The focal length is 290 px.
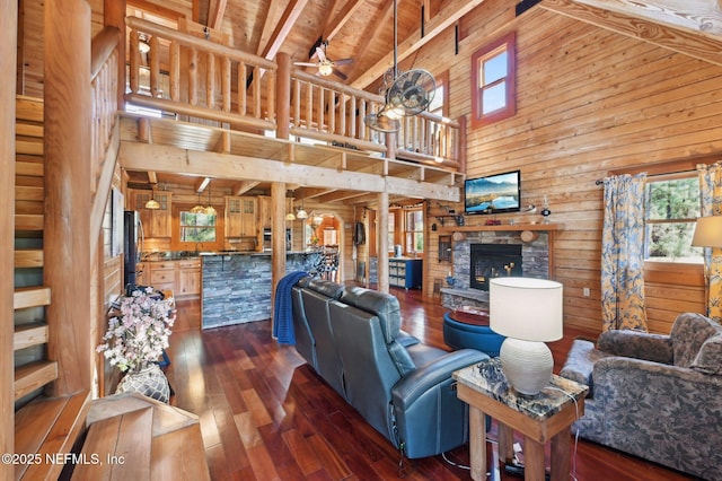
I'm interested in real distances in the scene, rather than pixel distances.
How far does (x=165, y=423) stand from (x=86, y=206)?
134cm

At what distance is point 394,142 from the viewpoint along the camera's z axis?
512 centimetres

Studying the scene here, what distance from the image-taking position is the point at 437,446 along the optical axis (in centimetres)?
188

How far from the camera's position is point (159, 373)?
2.39 m

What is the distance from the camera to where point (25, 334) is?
1.42 m

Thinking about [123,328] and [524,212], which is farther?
[524,212]

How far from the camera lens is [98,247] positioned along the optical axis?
2211 mm

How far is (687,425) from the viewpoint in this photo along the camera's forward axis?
1.75 meters

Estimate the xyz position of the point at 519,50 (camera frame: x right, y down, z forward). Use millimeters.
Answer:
(2911, -3492, 5391)

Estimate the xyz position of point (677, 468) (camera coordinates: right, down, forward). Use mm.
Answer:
(1945, 1397, 1804)

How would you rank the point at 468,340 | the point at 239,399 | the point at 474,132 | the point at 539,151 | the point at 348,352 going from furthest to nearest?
the point at 474,132, the point at 539,151, the point at 468,340, the point at 239,399, the point at 348,352

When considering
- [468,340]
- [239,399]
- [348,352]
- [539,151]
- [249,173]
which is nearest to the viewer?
[348,352]

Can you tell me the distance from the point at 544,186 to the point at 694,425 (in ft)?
13.3

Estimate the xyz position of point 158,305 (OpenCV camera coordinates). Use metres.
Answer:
(-1.61, 0.52, 2.34)

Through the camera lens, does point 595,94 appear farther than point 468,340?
Yes

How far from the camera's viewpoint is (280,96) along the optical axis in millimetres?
3914

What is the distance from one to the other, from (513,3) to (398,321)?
6388 millimetres

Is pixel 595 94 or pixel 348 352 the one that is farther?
pixel 595 94

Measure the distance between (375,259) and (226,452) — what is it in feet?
24.6

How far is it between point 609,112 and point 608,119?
0.30 ft

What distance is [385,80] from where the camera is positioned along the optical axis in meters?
3.59

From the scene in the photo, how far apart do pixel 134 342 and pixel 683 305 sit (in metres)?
5.96

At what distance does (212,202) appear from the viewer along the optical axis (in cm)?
732
